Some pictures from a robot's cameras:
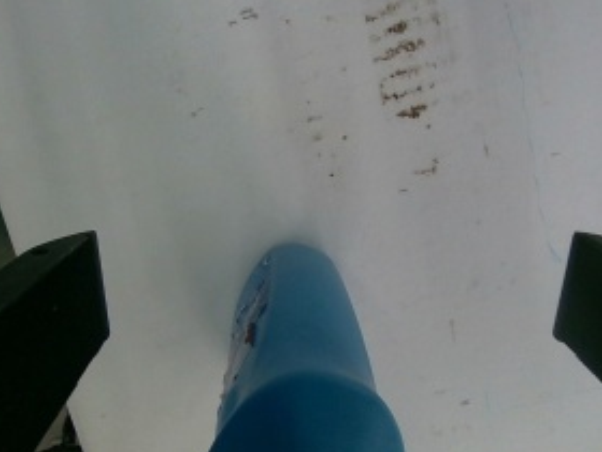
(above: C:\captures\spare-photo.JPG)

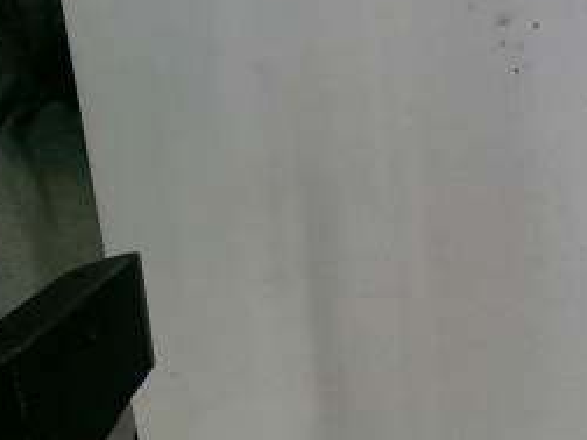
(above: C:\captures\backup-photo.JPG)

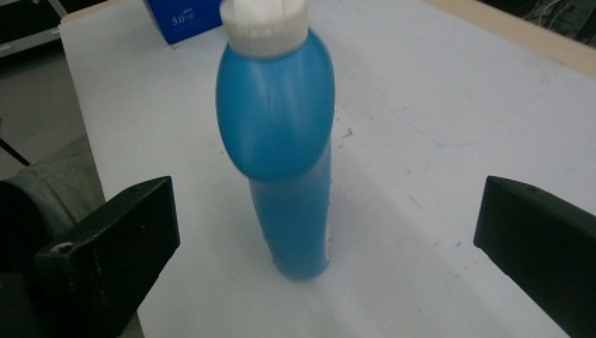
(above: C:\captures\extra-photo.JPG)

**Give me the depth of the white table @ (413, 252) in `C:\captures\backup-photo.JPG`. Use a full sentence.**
The camera is separated from the white table @ (413, 252) in `C:\captures\backup-photo.JPG` by 21.9 cm.

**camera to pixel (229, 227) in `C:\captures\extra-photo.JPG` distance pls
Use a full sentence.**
Judging by eye, pixel (229, 227) in `C:\captures\extra-photo.JPG` is 27.0 cm from the camera.

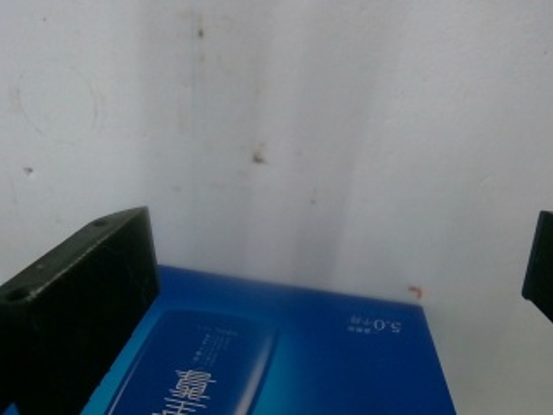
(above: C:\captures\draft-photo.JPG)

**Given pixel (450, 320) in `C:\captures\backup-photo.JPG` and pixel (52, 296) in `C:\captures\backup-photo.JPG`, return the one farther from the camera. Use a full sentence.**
Of the two, pixel (450, 320) in `C:\captures\backup-photo.JPG` and pixel (52, 296) in `C:\captures\backup-photo.JPG`, the farther is pixel (450, 320) in `C:\captures\backup-photo.JPG`.

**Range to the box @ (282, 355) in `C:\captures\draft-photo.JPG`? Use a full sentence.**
The camera sees the box @ (282, 355) in `C:\captures\draft-photo.JPG` at a depth of 19.6 cm.

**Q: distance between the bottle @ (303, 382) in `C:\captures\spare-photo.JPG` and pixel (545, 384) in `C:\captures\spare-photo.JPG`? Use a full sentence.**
distance from the bottle @ (303, 382) in `C:\captures\spare-photo.JPG` to pixel (545, 384) in `C:\captures\spare-photo.JPG` is roughly 23.4 cm

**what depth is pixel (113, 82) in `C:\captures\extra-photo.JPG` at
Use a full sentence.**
From where the picture was taken, pixel (113, 82) in `C:\captures\extra-photo.JPG` is about 41.9 cm away.

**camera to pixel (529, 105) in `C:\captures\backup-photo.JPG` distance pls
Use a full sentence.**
The range from the camera to pixel (529, 105) in `C:\captures\backup-photo.JPG` is 21.5 cm.

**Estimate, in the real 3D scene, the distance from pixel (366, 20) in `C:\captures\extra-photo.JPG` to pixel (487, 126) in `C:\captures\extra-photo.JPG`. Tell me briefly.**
From pixel (366, 20) in `C:\captures\extra-photo.JPG` to pixel (487, 126) in `C:\captures\extra-photo.JPG` it is 24.3 cm.

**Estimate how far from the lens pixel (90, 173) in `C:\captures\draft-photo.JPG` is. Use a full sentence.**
The range from the camera to pixel (90, 173) in `C:\captures\draft-photo.JPG` is 25.5 cm.

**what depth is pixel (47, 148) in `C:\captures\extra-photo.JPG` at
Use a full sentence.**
Pixel (47, 148) in `C:\captures\extra-photo.JPG` has a depth from the camera of 124.2 cm.

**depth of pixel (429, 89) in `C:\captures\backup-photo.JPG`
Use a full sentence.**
The camera sees pixel (429, 89) in `C:\captures\backup-photo.JPG` at a depth of 21.7 cm.

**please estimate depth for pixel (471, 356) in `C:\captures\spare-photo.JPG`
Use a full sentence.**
Seen from the camera, pixel (471, 356) in `C:\captures\spare-photo.JPG` lies at a depth of 28.6 cm.

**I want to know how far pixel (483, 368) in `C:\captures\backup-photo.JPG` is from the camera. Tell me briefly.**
Pixel (483, 368) in `C:\captures\backup-photo.JPG` is at a depth of 21.9 cm.

